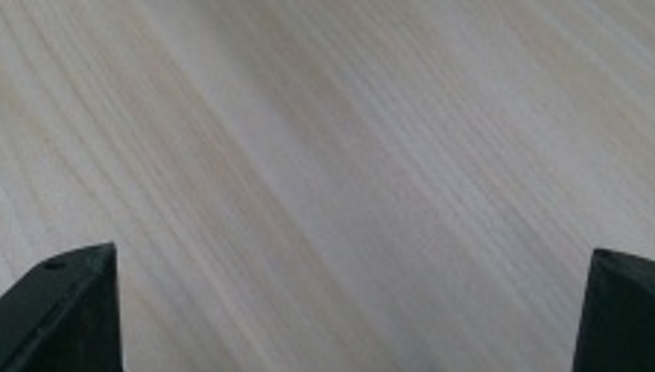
Is point (448,33) nearer the camera than point (387,335) is? Answer yes or no.
No
How far from the camera would you say point (495,101) is, in inches? Round it.
6 inches
More than 3.8 inches between the camera and point (19,89)? Answer yes or no.
Yes
please estimate depth for point (396,115)
Report lengths in inches. Round it.
6 inches
I want to know how far point (375,42) is from the camera. Report lengths in inches. Round it.
6 inches
